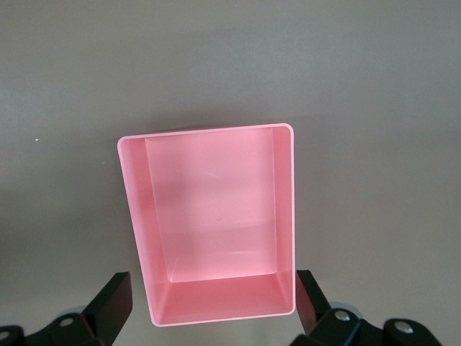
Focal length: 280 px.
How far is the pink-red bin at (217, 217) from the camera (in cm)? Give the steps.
Actual size ≈ 32.3 cm
Edges: (204, 130), (221, 320)
Apparent size = √((221 − 204)² + (320 − 130)²) = 191 px
Depth = focal length × actual size ÷ apparent size = 280 × 32.3 ÷ 191 = 47.4 cm
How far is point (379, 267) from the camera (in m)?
0.565
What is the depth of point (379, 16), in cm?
43.4
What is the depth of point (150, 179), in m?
0.491
